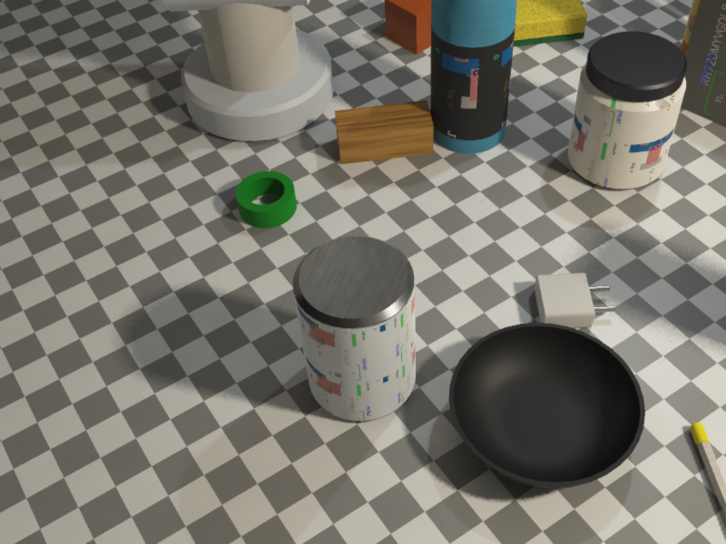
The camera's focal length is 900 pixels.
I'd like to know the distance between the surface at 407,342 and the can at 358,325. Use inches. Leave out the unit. 2.0
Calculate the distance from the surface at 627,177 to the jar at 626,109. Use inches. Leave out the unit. 2.7
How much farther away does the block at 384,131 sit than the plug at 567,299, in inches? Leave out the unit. 4.4
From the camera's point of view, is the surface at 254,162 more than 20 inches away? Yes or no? yes
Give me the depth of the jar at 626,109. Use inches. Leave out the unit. 26.3
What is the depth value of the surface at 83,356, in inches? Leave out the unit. 25.6
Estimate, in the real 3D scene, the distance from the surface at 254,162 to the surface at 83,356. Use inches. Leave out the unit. 9.0
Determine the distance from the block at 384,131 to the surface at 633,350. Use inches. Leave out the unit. 10.7
